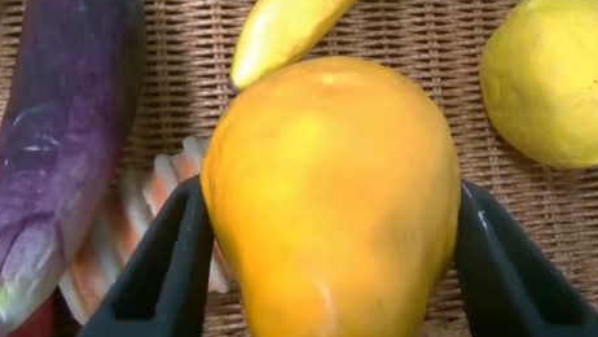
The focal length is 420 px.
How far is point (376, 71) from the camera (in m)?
0.097
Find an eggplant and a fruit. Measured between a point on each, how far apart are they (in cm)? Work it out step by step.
Eggplant: pixel (82, 49), depth: about 14.7 cm
Fruit: pixel (332, 170), depth: about 8.4 cm
Gap in the image plane: about 9.6 cm
Depth gap = 14.7 - 8.4 = 6.3 cm
Straight-line distance = sqrt(gap in the image plane^2 + depth gap^2) = sqrt(9.6^2 + 6.3^2) = 11.5 cm
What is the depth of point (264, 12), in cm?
18.5
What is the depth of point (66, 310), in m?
0.176
